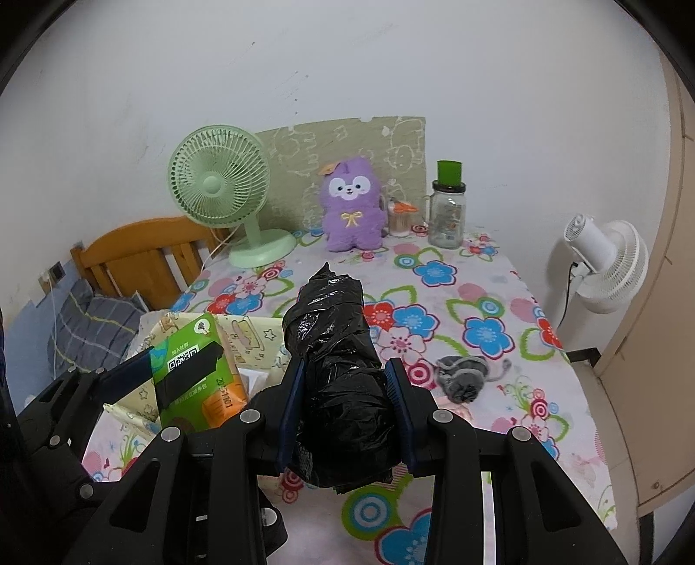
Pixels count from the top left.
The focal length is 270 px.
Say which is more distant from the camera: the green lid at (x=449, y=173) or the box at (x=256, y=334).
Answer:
green lid
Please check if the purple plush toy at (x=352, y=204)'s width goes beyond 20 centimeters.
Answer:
nope
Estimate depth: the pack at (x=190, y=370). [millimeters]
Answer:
122
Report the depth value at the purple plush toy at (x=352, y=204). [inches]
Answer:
21.3
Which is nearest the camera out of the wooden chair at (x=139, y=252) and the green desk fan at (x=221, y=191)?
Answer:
green desk fan
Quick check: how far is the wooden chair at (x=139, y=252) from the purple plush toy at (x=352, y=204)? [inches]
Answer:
30.9
